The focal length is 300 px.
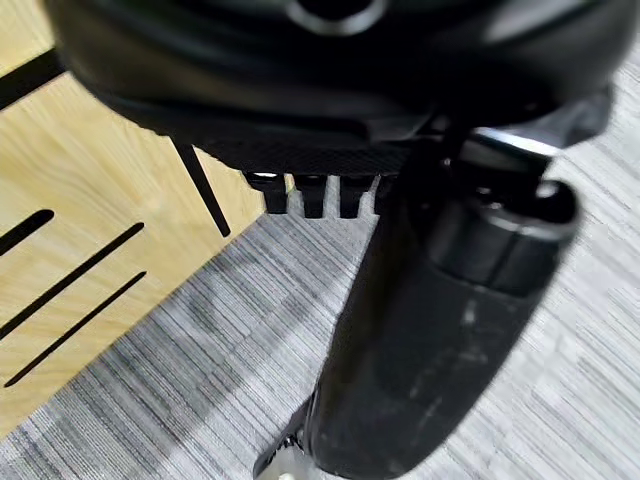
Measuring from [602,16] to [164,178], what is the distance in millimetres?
338

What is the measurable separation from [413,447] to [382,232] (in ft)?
0.17

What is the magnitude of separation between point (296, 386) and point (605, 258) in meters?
0.81

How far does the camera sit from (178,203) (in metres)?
0.35

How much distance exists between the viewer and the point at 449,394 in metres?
0.06

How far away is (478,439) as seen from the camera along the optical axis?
59.6cm

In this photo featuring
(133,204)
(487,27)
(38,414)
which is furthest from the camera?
(38,414)

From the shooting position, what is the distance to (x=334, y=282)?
661 mm

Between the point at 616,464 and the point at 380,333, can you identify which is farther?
the point at 616,464

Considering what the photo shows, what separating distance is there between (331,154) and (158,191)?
11.68 inches

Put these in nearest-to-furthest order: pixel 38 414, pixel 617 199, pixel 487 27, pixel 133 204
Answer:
pixel 487 27, pixel 133 204, pixel 38 414, pixel 617 199

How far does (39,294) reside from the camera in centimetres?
28.5

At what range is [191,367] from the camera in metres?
0.58

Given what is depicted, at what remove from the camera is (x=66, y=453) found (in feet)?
1.72

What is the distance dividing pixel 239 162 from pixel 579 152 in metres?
1.09

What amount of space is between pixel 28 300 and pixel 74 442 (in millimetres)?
420

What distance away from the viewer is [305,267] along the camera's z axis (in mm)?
664

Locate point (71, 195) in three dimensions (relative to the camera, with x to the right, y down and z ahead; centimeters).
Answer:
(-20.9, -4.6, 23.9)

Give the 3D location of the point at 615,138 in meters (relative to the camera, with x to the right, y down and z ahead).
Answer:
(0.828, -0.342, 0.897)

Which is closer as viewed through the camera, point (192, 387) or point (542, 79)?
point (542, 79)

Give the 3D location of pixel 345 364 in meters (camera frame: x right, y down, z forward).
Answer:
(0.002, 0.024, 0.066)

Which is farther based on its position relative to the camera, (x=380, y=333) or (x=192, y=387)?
(x=192, y=387)

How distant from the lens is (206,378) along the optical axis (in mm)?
582
